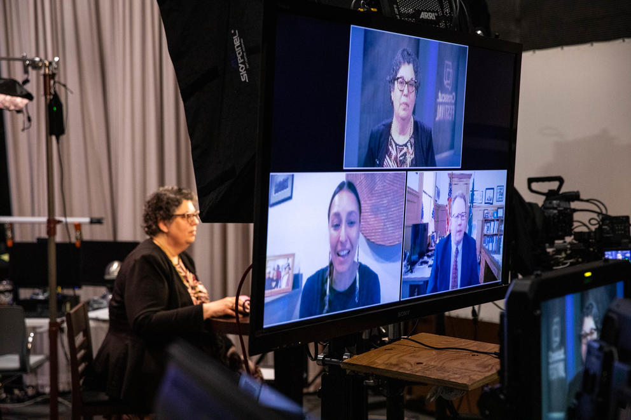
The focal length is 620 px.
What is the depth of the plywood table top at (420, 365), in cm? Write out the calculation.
Endpoints: (354, 355), (498, 378)
Real size ≈ 35.9 cm
Size in pixels = √((498 - 354)² + (378 - 355)²) = 146 px
Distance = focal length × real size / size in pixels = 620 × 35.9 / 146 = 152.5 cm
